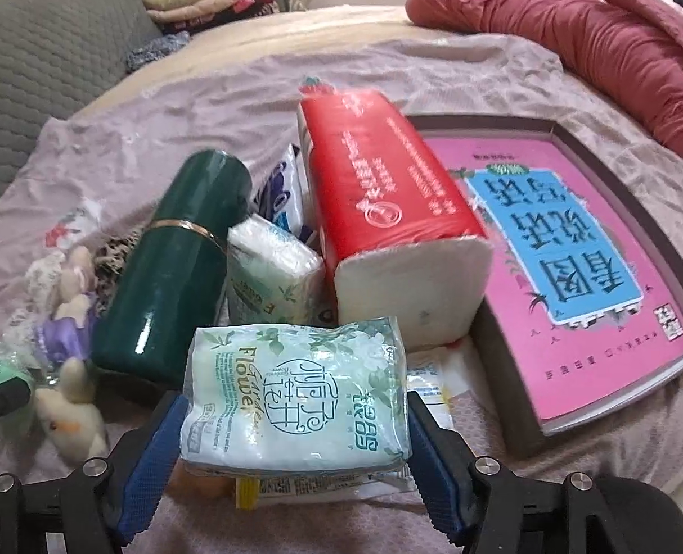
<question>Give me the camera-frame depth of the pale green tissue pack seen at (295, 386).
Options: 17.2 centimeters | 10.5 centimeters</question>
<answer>10.5 centimeters</answer>
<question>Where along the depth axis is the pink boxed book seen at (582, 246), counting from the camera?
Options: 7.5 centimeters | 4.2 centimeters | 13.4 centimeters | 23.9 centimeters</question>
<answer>23.9 centimeters</answer>
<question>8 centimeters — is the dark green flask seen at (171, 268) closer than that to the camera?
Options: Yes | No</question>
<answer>No</answer>
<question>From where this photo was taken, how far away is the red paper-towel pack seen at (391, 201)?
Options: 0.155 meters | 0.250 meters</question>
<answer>0.155 meters</answer>
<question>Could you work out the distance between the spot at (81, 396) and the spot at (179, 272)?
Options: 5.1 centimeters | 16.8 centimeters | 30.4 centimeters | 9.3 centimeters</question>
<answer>9.3 centimeters</answer>
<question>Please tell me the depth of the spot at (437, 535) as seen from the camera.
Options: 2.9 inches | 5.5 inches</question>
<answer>5.5 inches</answer>
